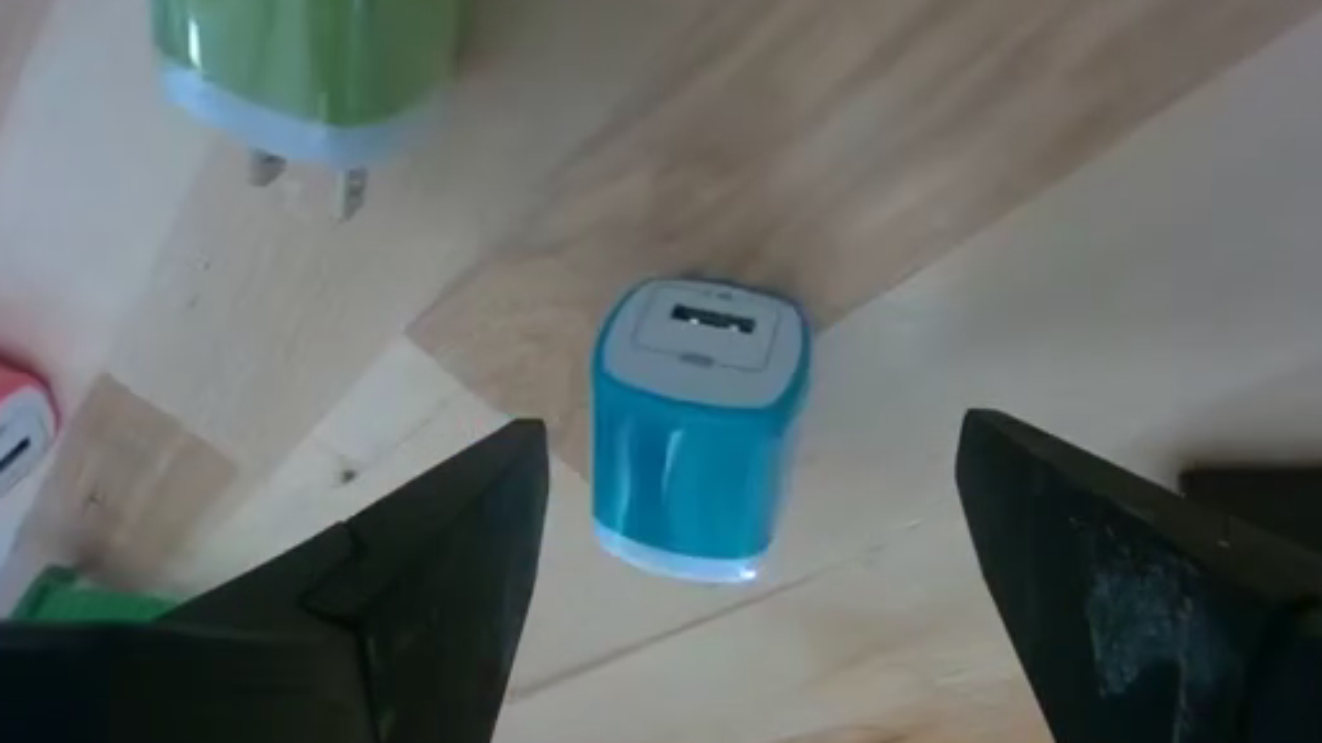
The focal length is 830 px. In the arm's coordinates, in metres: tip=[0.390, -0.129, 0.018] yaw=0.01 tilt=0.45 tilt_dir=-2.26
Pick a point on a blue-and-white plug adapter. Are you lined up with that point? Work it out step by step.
Blue-and-white plug adapter: pixel (700, 374)
Where the gripper would land: (763, 453)
Offset right in the picture ≈ -0.010 m
Offset up in the picture ≈ 0.010 m
Picture right, in the arm's axes = (cos(yaw), sin(yaw)) = (cos(0.01), sin(0.01)) = (1.000, 0.010)
Picture up, in the arm's axes = (-sin(yaw), cos(yaw)) = (-0.010, 1.000)
Move = offset right × picture right + offset up × picture up = -0.010 × (1.000, 0.010) + 0.010 × (-0.010, 1.000) = (-0.010, 0.010) m
Target = tip + move = (0.390, -0.129) + (-0.010, 0.010) = (0.380, -0.119) m
Length of the move = √((-0.010)² + 0.010²) = 0.014 m
Lined up (within 0.02 m)? 0.014 < 0.02, so yes
